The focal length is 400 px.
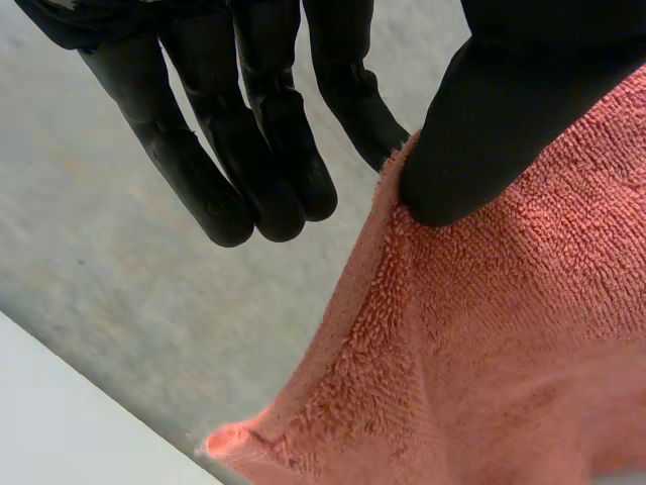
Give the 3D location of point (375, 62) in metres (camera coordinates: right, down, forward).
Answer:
(0.091, -0.322, 0.691)

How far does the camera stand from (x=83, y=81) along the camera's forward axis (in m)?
0.57

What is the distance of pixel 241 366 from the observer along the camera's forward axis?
26.28 inches

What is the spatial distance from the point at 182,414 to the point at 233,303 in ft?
0.66

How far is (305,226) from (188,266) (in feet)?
0.66

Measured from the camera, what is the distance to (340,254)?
70.1 centimetres

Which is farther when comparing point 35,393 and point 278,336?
point 278,336

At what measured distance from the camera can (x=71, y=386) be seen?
577 millimetres

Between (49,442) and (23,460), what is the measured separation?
37 millimetres

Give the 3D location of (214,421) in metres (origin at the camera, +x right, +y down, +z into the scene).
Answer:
(-0.184, 0.295, 0.661)

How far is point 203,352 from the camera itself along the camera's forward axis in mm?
649

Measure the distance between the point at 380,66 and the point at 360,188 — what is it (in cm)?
21.7

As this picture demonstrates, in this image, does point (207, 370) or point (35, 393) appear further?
point (207, 370)

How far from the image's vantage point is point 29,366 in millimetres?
551

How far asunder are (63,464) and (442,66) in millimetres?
838

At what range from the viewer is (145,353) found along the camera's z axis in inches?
24.62

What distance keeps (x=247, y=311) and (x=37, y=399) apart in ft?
1.00

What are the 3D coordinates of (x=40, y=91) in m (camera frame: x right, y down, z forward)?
(-0.403, -0.220, 0.559)

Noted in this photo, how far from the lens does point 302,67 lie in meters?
0.66

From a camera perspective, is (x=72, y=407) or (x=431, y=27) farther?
(x=431, y=27)

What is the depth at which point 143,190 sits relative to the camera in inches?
23.76
